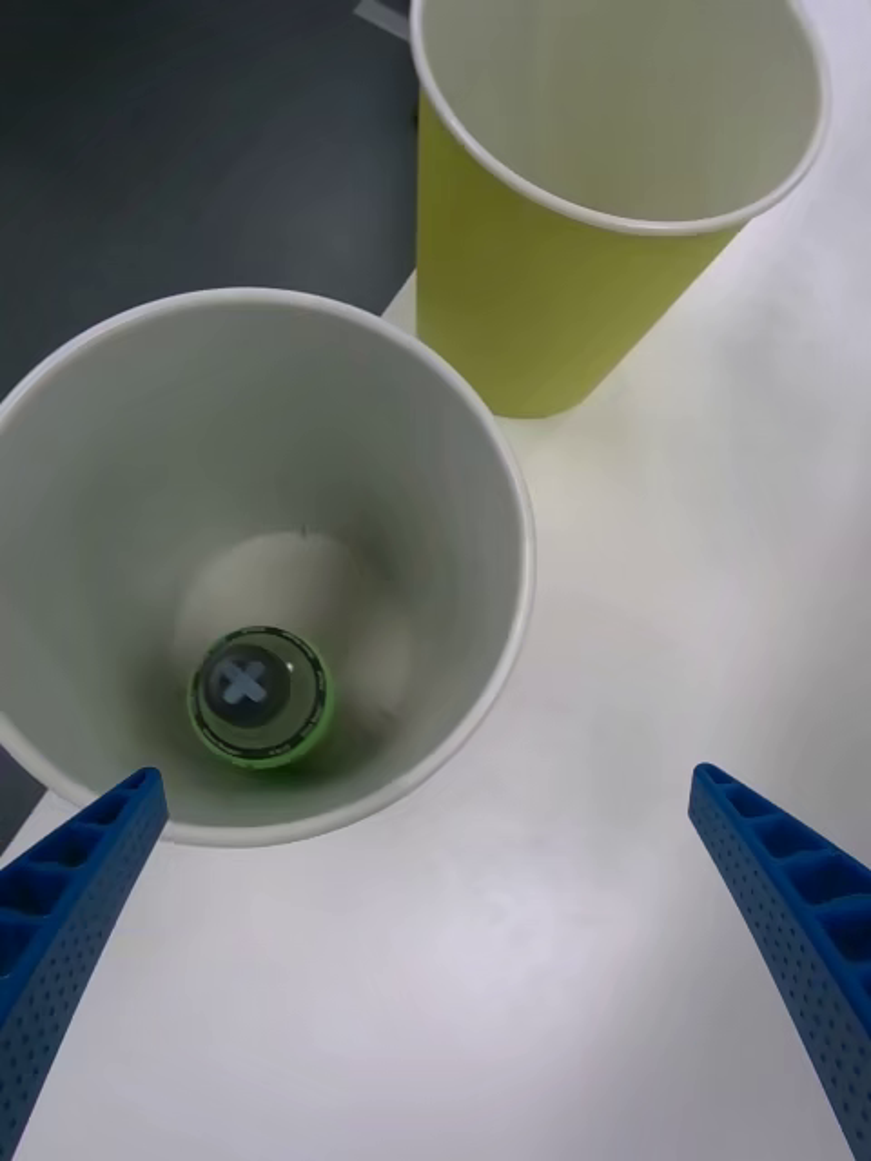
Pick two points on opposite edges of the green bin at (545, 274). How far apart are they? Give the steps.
Physical size ≈ 18.5 cm
Edge pixels: (418, 209), (766, 209)
Size in the image = 766 - 418 = 348 px
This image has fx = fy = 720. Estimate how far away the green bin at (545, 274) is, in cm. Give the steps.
Depth = focal length × physical size / size in the image = 720 × 18.5 / 348 = 38.3 cm
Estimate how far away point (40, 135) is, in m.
1.42
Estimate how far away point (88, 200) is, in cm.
139.6
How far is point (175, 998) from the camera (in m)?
0.41
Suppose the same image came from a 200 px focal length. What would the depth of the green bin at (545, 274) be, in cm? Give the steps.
Depth = focal length × physical size / size in the image = 200 × 18.5 / 348 = 10.6 cm
